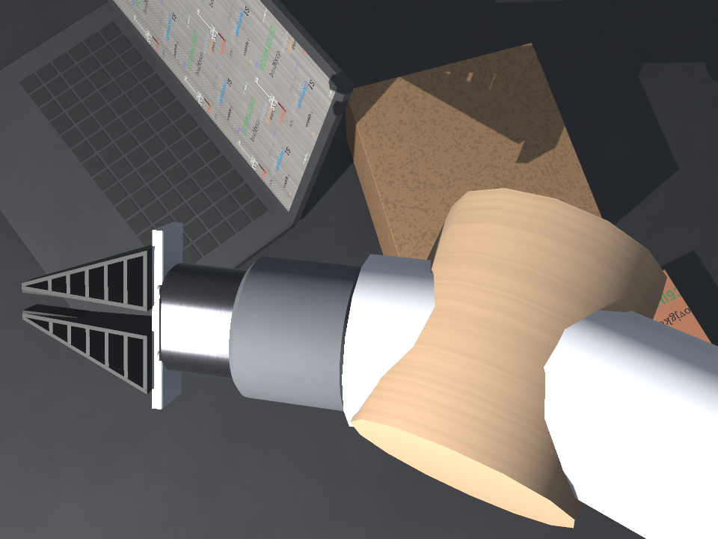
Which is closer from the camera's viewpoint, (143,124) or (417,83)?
(417,83)

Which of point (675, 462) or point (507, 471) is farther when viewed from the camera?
point (507, 471)

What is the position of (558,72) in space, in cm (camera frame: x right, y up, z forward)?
(20.2, 20.0, 92.7)

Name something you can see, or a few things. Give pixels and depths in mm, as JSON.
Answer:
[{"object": "box", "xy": [458, 144], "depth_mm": 795}]

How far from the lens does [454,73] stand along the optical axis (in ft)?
2.68

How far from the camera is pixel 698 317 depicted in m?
0.85

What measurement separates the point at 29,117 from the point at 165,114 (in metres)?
0.13

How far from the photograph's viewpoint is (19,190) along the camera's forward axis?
2.863 feet

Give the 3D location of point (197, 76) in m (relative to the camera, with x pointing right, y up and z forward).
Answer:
(-0.154, 0.183, 0.871)

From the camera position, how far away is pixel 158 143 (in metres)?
0.89

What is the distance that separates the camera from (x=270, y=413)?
817 millimetres

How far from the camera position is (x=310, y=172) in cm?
79.8

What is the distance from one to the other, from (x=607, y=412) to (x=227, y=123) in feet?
1.94

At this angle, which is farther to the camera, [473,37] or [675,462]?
[473,37]

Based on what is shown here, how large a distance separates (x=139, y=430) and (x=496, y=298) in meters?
0.51

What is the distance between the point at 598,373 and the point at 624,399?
0.01 meters

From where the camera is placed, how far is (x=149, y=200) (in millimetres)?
868

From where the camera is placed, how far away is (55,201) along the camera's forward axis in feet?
2.85
